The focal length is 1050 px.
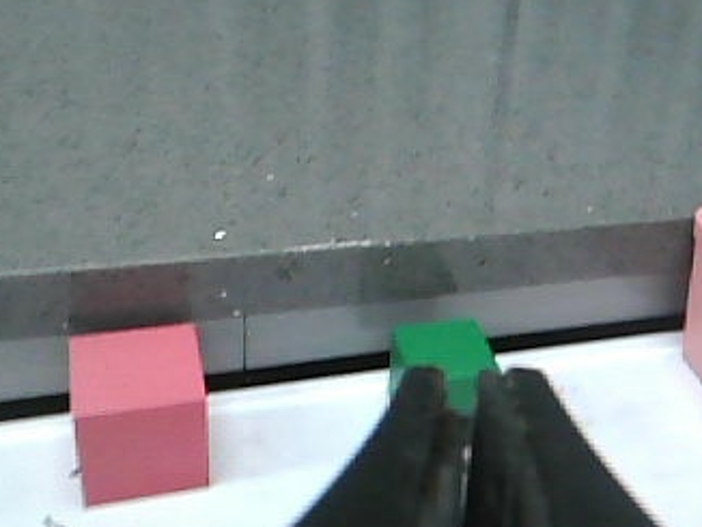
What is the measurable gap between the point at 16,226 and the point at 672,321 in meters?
0.390

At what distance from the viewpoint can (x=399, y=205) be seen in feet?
1.963

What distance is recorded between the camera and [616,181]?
0.634 m

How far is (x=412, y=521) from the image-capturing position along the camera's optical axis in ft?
0.276

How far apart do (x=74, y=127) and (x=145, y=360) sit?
191 millimetres

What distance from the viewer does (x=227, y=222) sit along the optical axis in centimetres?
57.6

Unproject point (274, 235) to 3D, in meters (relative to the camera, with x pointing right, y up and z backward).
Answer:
(-0.040, 0.015, -0.568)

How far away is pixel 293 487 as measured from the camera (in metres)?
0.548

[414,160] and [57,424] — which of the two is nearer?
[57,424]

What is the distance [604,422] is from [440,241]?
138 mm

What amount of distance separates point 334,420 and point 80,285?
151 millimetres

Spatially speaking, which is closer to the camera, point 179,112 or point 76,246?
point 76,246

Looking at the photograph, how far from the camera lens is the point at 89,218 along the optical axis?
57.6 centimetres

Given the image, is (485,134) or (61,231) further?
(485,134)

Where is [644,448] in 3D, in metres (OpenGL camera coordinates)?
(0.161, -0.102, -0.571)

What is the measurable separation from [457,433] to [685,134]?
631 mm

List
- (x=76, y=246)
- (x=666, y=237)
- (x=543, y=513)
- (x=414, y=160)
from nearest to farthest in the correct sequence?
(x=543, y=513) < (x=76, y=246) < (x=666, y=237) < (x=414, y=160)

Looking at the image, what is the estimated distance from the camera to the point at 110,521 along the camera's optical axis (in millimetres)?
529

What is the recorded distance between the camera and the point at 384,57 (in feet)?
2.543

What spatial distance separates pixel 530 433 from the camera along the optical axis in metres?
0.103

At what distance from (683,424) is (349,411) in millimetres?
188

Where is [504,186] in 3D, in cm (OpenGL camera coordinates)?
(9.1, 4.6, -62.2)

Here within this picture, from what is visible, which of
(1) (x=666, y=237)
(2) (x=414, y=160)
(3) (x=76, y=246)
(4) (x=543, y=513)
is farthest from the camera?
(2) (x=414, y=160)
